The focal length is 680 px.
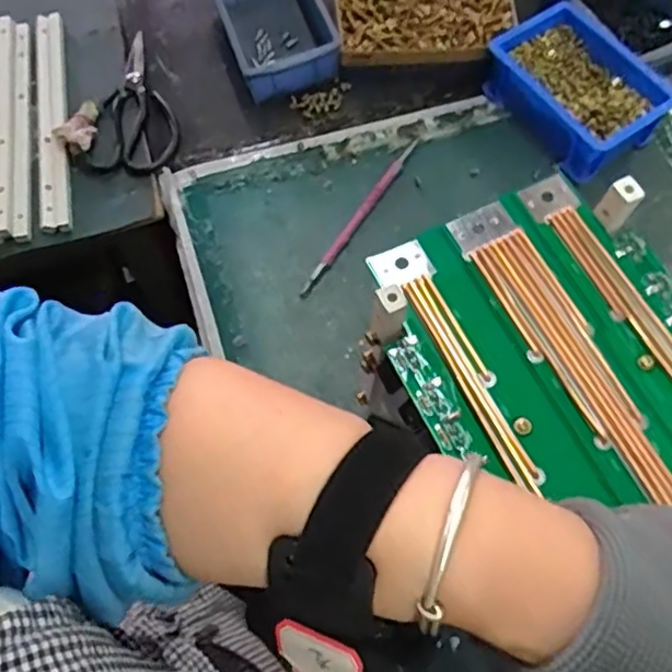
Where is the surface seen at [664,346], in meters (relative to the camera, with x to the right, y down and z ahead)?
(0.151, 0.005, 0.314)

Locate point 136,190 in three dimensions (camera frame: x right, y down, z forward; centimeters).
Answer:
(-18.2, -13.2, 60.8)

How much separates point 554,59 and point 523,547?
1.810ft

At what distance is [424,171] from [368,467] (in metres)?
0.450

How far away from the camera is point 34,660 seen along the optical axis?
0.190 m

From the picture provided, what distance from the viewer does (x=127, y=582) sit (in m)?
0.227

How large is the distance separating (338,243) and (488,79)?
0.222 meters

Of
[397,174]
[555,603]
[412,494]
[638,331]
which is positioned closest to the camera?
[555,603]

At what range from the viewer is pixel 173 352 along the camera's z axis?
9.68 inches

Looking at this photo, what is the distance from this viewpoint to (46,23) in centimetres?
65.7

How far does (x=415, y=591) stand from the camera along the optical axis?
0.207 meters

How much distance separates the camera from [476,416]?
303mm

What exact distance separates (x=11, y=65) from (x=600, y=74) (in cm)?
55.8

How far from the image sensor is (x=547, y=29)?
0.629m

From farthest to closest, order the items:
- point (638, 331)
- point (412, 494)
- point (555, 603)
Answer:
point (638, 331) > point (412, 494) > point (555, 603)

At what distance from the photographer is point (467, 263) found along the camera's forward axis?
1.081 ft

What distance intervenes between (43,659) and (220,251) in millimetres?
424

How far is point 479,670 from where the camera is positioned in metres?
0.467

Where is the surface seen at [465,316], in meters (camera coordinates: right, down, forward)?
(0.061, -0.009, 0.320)

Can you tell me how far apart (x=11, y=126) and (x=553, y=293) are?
0.514 metres

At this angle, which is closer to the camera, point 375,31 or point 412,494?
point 412,494

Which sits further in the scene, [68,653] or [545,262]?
[545,262]
